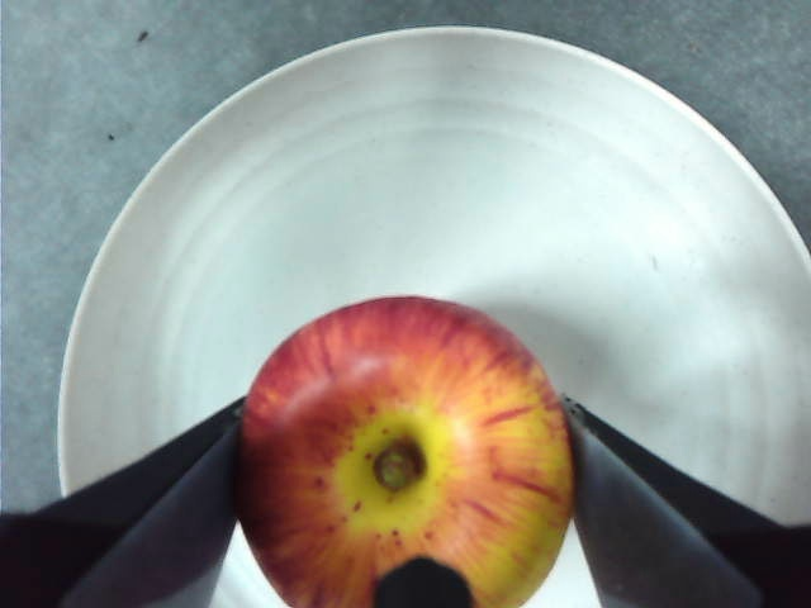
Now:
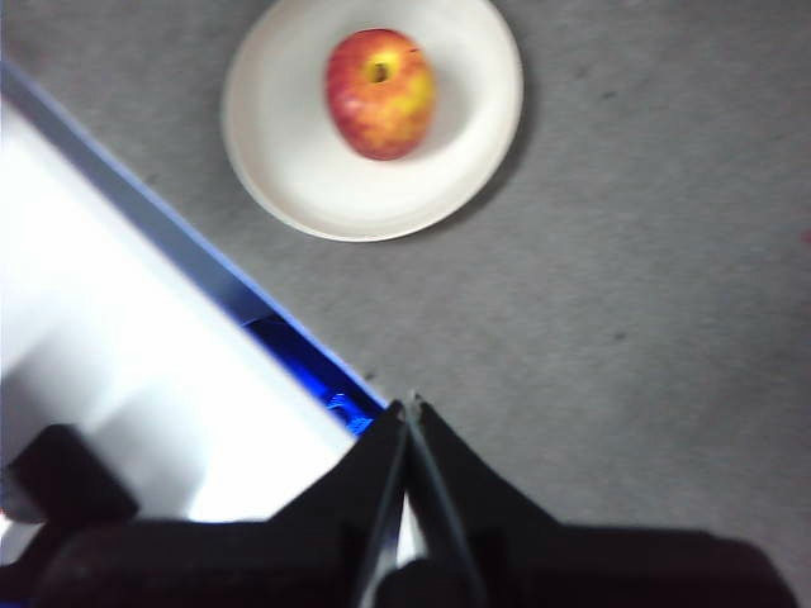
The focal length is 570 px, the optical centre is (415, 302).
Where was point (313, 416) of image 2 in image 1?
out of view
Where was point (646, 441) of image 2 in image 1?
out of view
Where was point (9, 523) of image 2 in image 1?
out of view
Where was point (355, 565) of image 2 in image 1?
on the gripper
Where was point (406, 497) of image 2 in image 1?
on the gripper
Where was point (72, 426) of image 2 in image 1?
out of view
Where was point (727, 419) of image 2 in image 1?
out of view
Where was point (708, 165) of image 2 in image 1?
out of view
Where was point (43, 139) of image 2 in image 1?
out of view
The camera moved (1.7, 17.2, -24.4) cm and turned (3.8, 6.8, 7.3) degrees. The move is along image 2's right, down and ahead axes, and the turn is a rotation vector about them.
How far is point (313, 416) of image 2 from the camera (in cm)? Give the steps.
In image 1: out of view, so can't triangulate
Depth ≈ 37.6 cm
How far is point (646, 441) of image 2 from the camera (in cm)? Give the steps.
In image 1: out of view, so can't triangulate
Depth ≈ 35.0 cm
